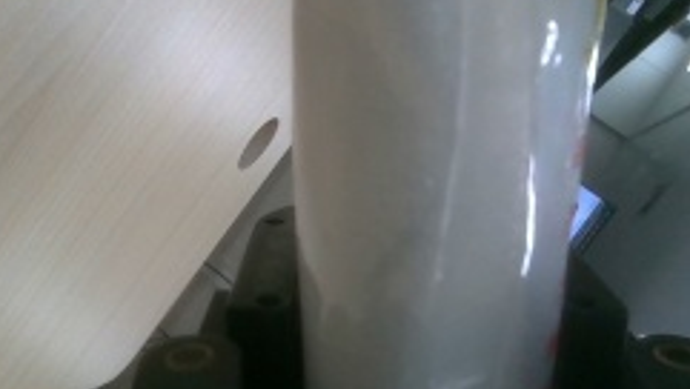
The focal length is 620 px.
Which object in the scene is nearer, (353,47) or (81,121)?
(353,47)

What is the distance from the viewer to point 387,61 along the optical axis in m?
0.060

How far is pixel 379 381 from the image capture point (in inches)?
2.59

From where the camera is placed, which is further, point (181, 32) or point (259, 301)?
point (181, 32)

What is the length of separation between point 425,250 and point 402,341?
0.033 ft

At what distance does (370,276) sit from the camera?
6.4 centimetres

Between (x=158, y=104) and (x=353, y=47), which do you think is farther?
(x=158, y=104)

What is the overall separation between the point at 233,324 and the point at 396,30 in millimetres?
41

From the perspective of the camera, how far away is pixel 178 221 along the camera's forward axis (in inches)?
19.19

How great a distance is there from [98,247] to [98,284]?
0.049 m

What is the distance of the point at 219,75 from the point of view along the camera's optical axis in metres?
0.383

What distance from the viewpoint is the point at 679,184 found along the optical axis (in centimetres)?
426.9

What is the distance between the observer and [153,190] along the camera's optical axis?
0.410 metres

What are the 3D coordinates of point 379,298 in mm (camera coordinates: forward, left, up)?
(65, -4, -11)

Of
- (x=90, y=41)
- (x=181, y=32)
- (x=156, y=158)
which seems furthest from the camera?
(x=156, y=158)

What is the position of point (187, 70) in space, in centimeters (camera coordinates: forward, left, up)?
(34.5, 8.7, 6.8)

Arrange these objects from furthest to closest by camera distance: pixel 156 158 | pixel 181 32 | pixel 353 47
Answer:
pixel 156 158 > pixel 181 32 > pixel 353 47

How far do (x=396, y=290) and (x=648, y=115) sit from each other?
5026mm

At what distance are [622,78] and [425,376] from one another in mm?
4964

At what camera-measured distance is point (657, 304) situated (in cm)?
385.3

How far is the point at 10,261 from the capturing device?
0.312 metres

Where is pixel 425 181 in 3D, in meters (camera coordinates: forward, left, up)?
(0.061, -0.008, 0.001)
